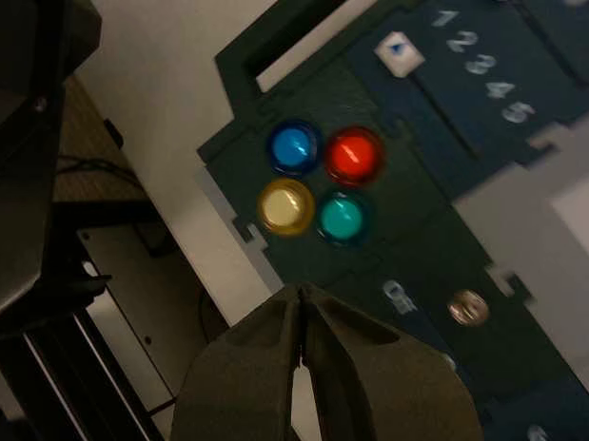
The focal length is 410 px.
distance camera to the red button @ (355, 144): 8 in
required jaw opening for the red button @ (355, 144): 1 in
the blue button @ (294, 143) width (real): 1 in
